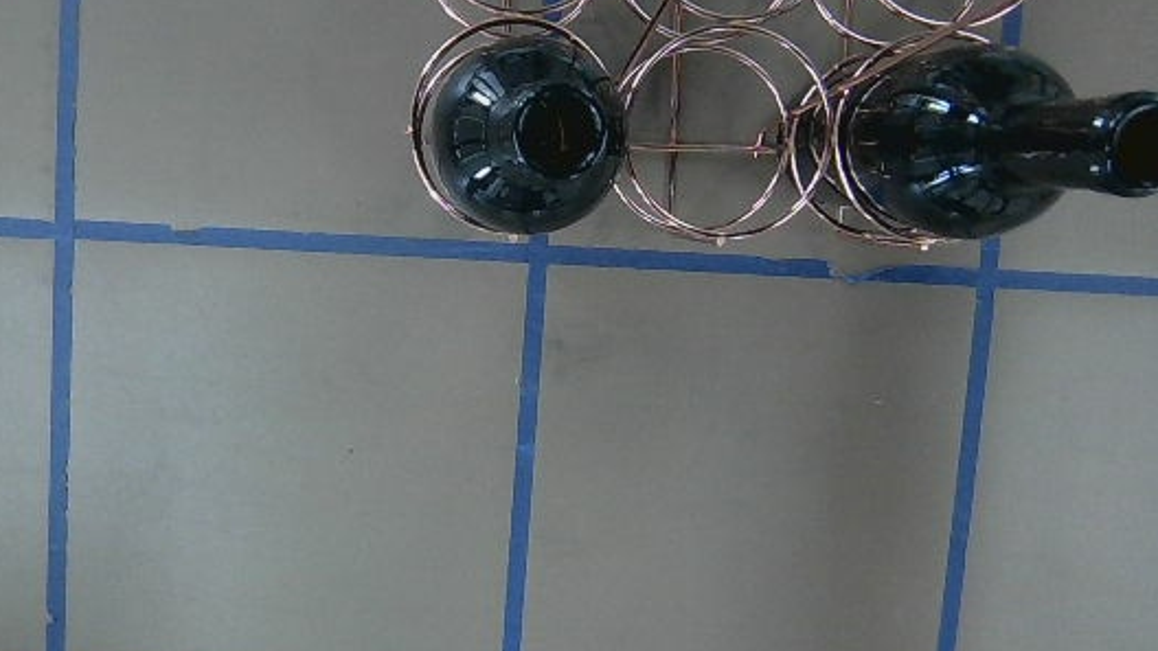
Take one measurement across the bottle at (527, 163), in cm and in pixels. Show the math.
True size ≈ 7.1 cm
Edges: (527, 36), (527, 233)
Apparent size = 233 - 36 = 197 px
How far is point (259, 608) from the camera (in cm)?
53.9
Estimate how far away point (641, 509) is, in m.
0.537
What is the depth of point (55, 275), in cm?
51.9
